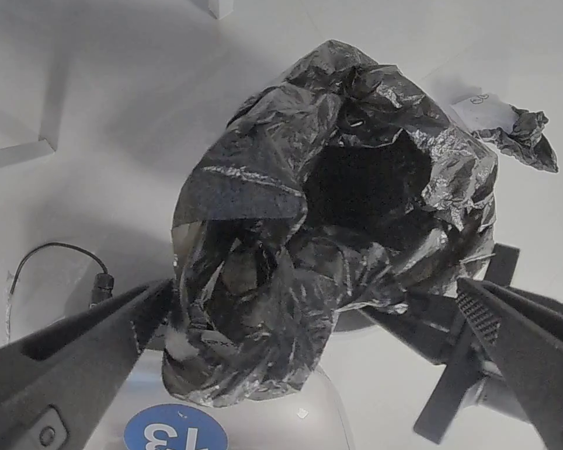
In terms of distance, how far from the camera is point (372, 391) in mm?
710

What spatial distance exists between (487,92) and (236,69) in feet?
1.60

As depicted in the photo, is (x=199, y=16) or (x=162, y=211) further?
(x=162, y=211)

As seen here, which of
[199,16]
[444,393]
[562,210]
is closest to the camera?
[444,393]

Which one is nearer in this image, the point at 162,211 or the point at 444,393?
the point at 444,393

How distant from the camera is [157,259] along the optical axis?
47.4cm

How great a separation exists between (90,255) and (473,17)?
0.80 meters

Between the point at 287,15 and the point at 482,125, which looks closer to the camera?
the point at 287,15

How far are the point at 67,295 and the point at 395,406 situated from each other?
795mm

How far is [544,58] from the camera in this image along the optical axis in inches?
18.67

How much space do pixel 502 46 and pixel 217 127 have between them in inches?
22.97

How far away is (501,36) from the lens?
438 mm

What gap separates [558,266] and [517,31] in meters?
0.70

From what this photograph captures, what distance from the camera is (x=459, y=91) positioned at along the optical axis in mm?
465

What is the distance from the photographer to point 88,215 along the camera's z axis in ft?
1.40

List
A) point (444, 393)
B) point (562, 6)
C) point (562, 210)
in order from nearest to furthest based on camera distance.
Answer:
point (444, 393)
point (562, 6)
point (562, 210)

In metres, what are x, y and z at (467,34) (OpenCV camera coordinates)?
(0.351, -0.337, 0.425)

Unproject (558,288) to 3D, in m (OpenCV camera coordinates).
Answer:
(0.866, 0.267, 0.768)

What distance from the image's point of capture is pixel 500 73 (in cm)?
46.7

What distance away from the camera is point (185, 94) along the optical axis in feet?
1.27

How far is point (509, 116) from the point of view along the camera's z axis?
41.0 centimetres

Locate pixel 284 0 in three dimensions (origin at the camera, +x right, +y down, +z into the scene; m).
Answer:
(-0.001, -0.320, 0.359)

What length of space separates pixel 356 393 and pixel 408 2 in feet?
2.73
